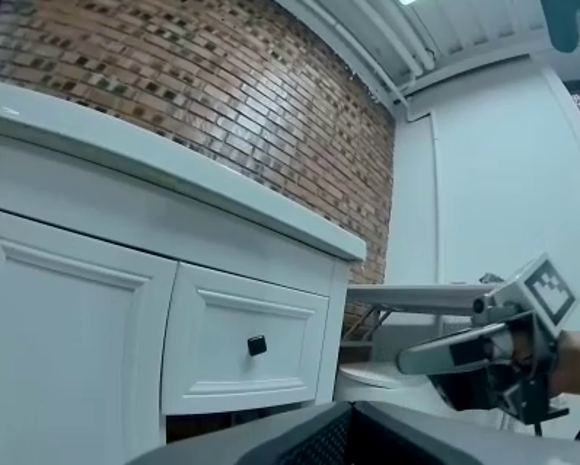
> I need to know which is nearer the camera, the spot at (145, 353) or the spot at (245, 165).
the spot at (145, 353)
> I need to know which is nearer the camera, the spot at (292, 152) or the spot at (341, 161).
the spot at (292, 152)
> I need to know which is nearer the camera, the spot at (332, 96) or the spot at (203, 318).
the spot at (203, 318)
> Estimate how far from the lens the spot at (200, 340) is.
about 30.2cm
> How far is it from the spot at (341, 161) over to the spot at (292, 152)?
about 32.2cm
